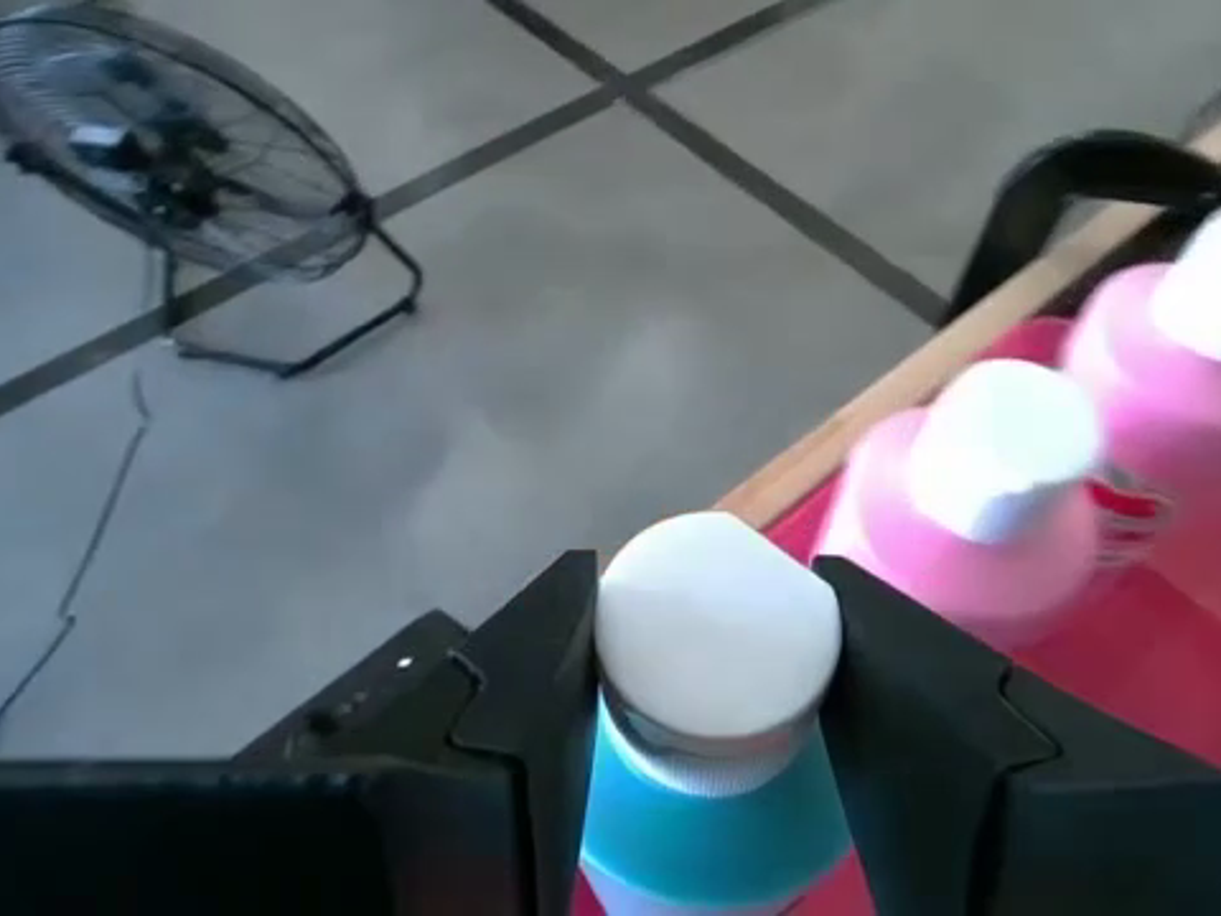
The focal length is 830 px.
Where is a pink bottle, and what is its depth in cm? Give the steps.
Pixel: (962, 512)
Endpoints: (874, 428), (1094, 545)
Size in pixels = √((1094 − 874)² + (545 − 428)²) = 249 px
True size ≈ 4.7 cm
Distance = focal length × true size / size in pixels = 830 × 4.7 / 249 = 15.7 cm
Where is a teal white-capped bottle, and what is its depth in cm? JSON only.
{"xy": [713, 838], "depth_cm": 9.6}
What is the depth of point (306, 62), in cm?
207.2
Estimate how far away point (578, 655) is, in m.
0.083
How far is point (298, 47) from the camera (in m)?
2.111
